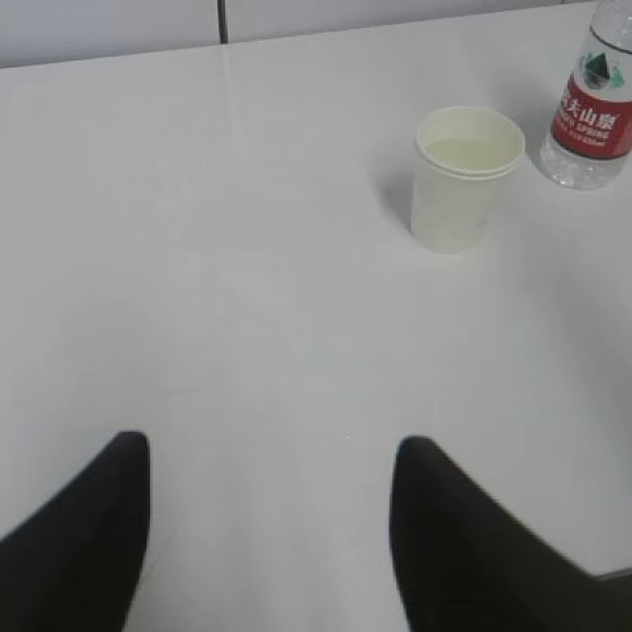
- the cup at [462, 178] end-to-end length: 0.099 meters
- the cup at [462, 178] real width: 0.058 meters
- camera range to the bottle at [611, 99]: 0.456 meters
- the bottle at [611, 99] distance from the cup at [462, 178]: 0.144 meters
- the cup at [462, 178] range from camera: 0.405 meters
